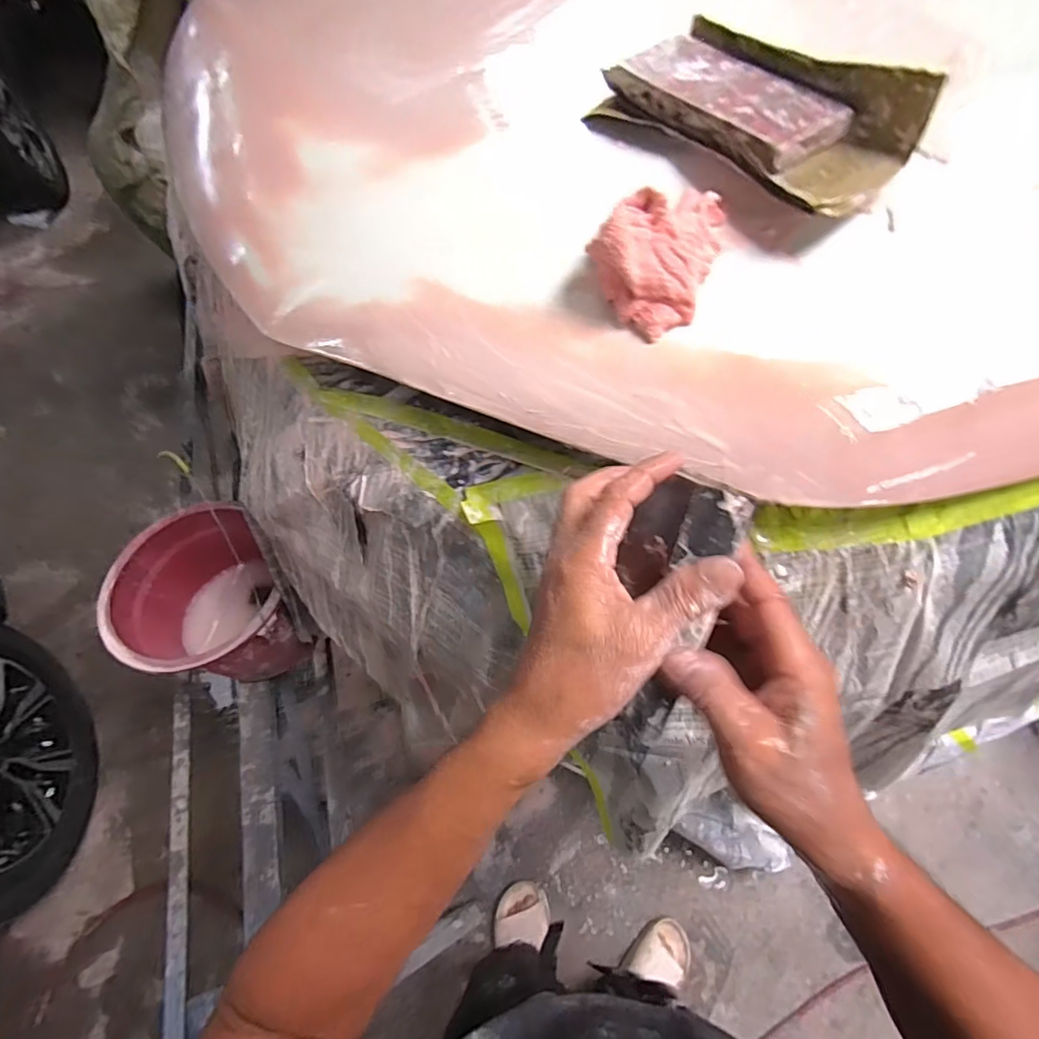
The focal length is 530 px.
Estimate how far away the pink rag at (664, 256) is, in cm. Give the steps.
Edges: (651, 187), (651, 343)
Actual size ≈ 11.0 cm
Apparent size = 343 - 187 = 156 px
Distance = focal length · actual size / apparent size = 530 · 11.0 / 156 = 37.4 cm
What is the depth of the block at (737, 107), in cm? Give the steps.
Edges: (602, 74), (914, 149)
Actual size ≈ 24.4 cm
Apparent size = √((914 - 602)² + (149 - 74)²) = 321 px
Distance = focal length · actual size / apparent size = 530 · 24.4 / 321 = 40.3 cm
